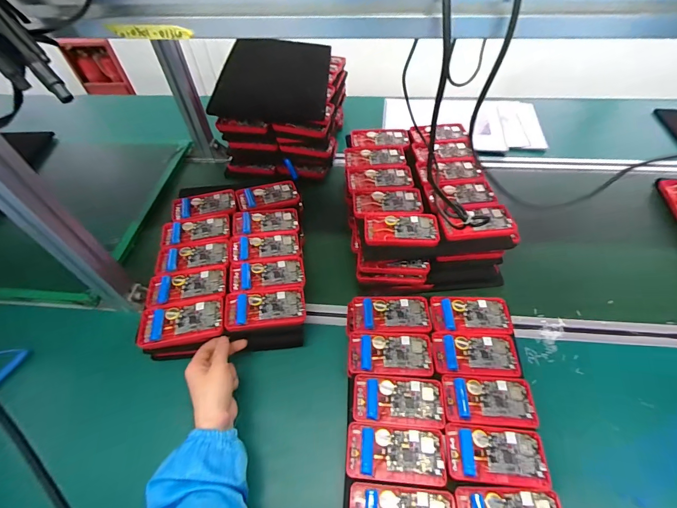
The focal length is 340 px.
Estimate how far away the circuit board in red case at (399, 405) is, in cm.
46.9
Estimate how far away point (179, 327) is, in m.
0.504
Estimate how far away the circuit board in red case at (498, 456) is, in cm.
42.8
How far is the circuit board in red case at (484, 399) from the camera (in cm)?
46.7
